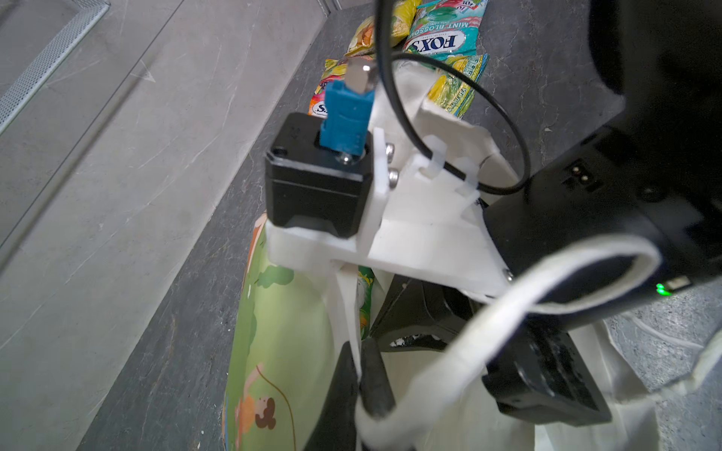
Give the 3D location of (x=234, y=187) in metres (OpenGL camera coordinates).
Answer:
(-0.279, 0.053, -0.554)

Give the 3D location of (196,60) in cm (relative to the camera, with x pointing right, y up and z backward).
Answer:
(-32.5, 28.2, -49.6)

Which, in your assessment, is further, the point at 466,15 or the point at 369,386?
the point at 466,15

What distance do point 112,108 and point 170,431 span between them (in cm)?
49.1

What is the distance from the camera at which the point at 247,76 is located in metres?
0.578

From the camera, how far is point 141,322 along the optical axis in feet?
1.680

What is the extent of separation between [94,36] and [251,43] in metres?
0.265

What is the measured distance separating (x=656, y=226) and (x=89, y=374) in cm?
77.2

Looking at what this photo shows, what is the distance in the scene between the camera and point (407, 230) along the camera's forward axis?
93mm

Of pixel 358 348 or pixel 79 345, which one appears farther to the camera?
pixel 79 345

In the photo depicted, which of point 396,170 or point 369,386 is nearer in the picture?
point 369,386

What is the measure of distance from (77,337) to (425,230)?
67.1cm

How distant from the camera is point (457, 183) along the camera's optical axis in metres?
0.087

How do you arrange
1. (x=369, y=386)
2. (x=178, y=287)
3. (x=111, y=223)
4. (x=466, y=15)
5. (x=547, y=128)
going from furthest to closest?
(x=178, y=287)
(x=111, y=223)
(x=466, y=15)
(x=547, y=128)
(x=369, y=386)

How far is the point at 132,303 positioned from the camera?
1.649 feet

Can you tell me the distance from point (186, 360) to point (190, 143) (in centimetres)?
38.4

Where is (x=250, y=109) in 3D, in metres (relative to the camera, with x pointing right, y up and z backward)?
(-0.263, 0.229, -0.598)

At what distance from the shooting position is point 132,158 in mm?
455

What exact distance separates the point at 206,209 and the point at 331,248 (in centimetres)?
58.7

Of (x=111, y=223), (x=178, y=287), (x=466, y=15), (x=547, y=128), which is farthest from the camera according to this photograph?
(x=178, y=287)

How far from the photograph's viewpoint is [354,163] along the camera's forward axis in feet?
0.246

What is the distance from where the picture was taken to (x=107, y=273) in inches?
18.20

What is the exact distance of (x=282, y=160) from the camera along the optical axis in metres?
0.069
